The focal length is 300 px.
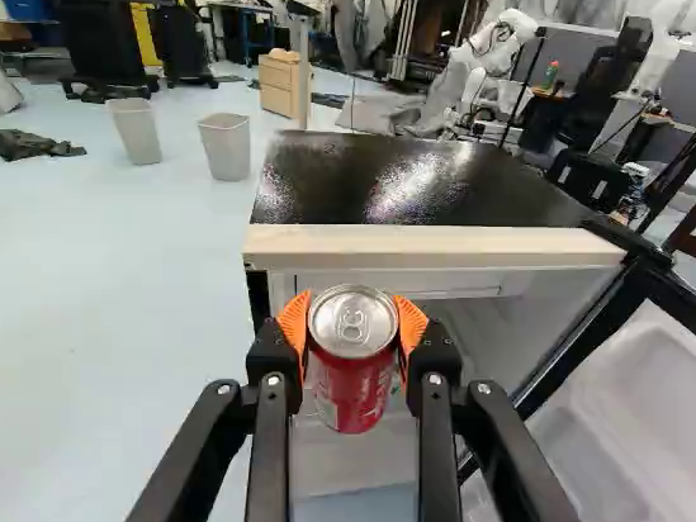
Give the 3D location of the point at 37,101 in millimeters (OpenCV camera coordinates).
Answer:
(-3305, -1696, 3191)

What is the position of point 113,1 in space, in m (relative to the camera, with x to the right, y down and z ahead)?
(-2.171, -2.403, 2.746)

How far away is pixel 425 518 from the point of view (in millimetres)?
81

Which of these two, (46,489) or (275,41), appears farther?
(275,41)

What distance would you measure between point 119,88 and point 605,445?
4.744 m

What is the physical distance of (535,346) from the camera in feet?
1.555

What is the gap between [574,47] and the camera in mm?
2545

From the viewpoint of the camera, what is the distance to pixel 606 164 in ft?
4.351

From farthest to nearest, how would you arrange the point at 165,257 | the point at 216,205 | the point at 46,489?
the point at 216,205 → the point at 165,257 → the point at 46,489

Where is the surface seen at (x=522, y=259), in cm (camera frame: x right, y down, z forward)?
(19.4, -0.2, 32.9)

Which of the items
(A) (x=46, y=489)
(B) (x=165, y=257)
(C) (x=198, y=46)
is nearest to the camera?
(A) (x=46, y=489)

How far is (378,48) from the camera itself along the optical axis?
6.817m

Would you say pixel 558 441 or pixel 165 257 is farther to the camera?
pixel 165 257

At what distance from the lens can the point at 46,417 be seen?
88.6 centimetres

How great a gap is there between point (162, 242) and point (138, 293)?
36.0 cm

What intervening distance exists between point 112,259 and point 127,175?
94.7 cm

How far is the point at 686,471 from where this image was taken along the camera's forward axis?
293mm

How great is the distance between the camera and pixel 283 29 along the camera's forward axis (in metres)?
5.852

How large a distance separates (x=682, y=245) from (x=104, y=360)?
100.07 inches

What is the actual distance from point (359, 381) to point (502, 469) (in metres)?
0.094

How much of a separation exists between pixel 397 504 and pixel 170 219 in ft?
5.587

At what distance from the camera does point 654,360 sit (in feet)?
1.032

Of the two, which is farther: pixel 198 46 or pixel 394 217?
pixel 198 46
